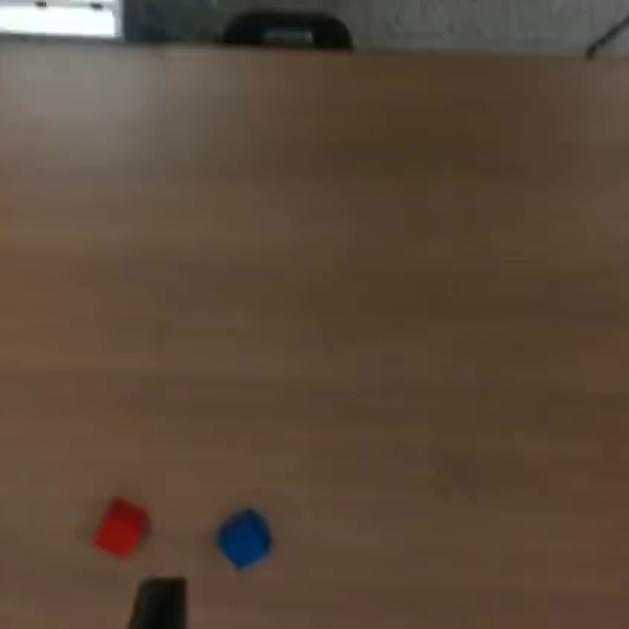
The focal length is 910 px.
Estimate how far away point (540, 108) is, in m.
0.549
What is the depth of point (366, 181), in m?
0.562
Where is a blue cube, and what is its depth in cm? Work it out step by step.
Position in the image: (242, 535)
Edges: (231, 517), (259, 559)
Apparent size = sqrt((259 - 231)^2 + (559 - 517)^2) = 50 px
True size: about 3.2 cm
Depth = focal length * true size / apparent size = 910 * 3.2 / 50 = 58.2 cm
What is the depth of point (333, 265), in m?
0.574
